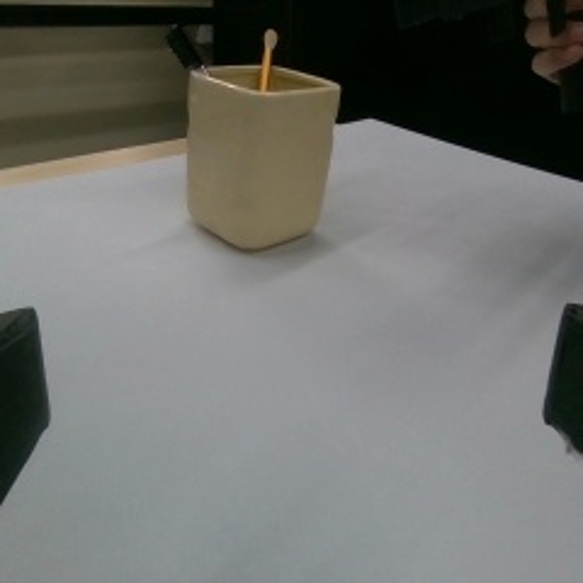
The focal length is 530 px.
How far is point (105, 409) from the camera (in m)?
0.235
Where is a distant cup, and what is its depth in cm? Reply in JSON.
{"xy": [258, 156], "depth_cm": 32.8}
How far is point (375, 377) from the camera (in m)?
0.268
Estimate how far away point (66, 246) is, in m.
0.359
